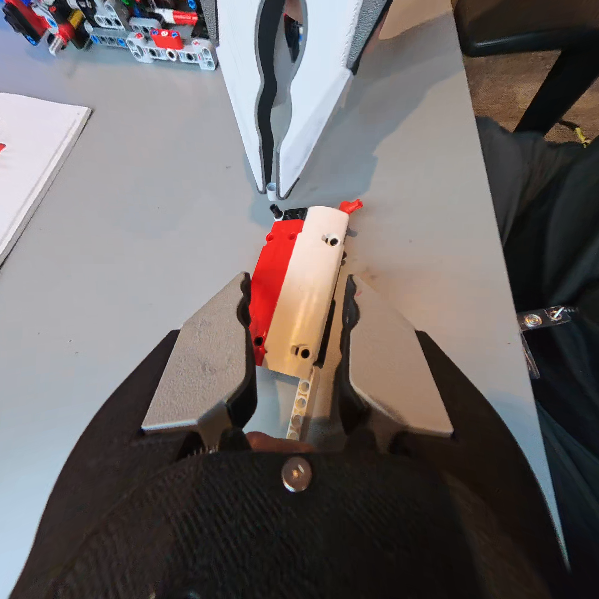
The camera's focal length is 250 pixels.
camera to the point at column 90, row 168 distance pls
Approximately 18.9cm
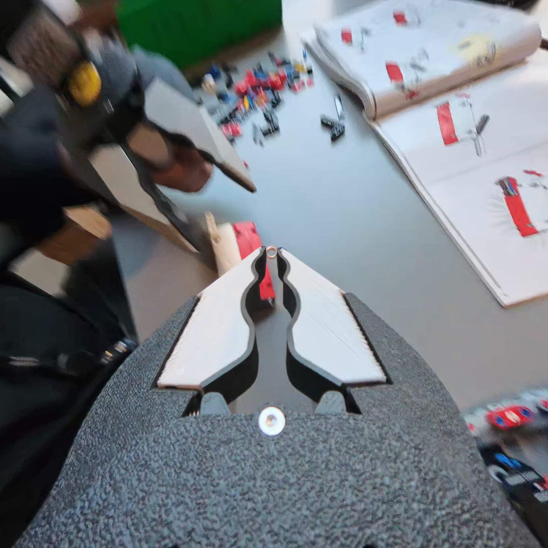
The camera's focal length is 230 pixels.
camera to the point at column 104, row 361 distance pls
Approximately 25.6cm
